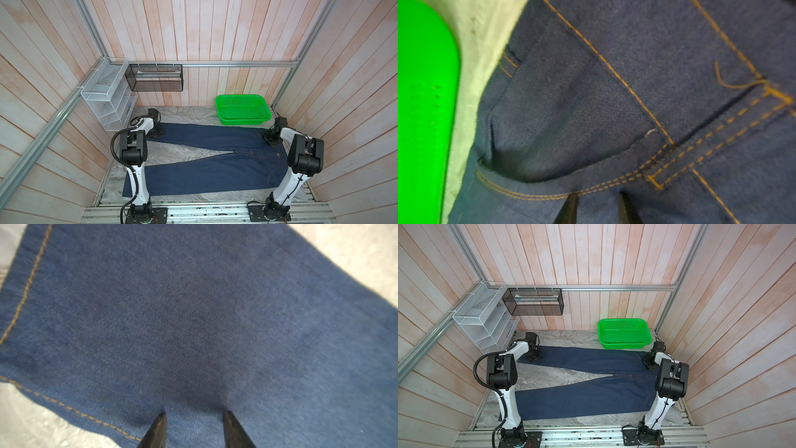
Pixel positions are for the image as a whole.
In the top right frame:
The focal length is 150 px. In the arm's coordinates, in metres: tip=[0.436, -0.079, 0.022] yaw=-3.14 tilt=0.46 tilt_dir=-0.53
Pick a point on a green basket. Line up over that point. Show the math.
Green basket: at (416, 98)
Where the gripper would land: (597, 199)
Error right in the picture: about -0.115 m
Error up in the picture: about 0.057 m
Picture right, in the arm's axes = (cos(yaw), sin(yaw)) = (cos(-3.14), sin(-3.14)) = (-1.000, -0.002)
Picture up, in the arm's axes = (-sin(yaw), cos(yaw)) = (0.002, -1.000)
Move = error right * picture right + error up * picture up = -0.115 * (-1.000, -0.002) + 0.057 * (0.002, -1.000) = (0.115, -0.057) m
New position = tip + move = (0.436, -0.079) + (0.115, -0.057) = (0.551, -0.136) m
Length of the move = sqrt(0.115^2 + (-0.057)^2) = 0.128 m
Lined up before the move (within 0.02 m)? 0.128 >= 0.02, so no
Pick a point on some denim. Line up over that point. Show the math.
Denim: at (626, 50)
Where the gripper would land: (597, 199)
Error right in the picture: about 0.013 m
Error up in the picture: about 0.082 m
Picture right, in the arm's axes = (cos(yaw), sin(yaw)) = (cos(-3.14), sin(-3.14)) = (-1.000, -0.002)
Picture up, in the arm's axes = (-sin(yaw), cos(yaw)) = (0.002, -1.000)
Move = error right * picture right + error up * picture up = 0.013 * (-1.000, -0.002) + 0.082 * (0.002, -1.000) = (-0.013, -0.082) m
New position = tip + move = (0.436, -0.079) + (-0.013, -0.082) = (0.423, -0.161) m
Length of the move = sqrt((-0.013)^2 + (-0.082)^2) = 0.083 m
Lined up before the move (within 0.02 m)? 0.083 >= 0.02, so no
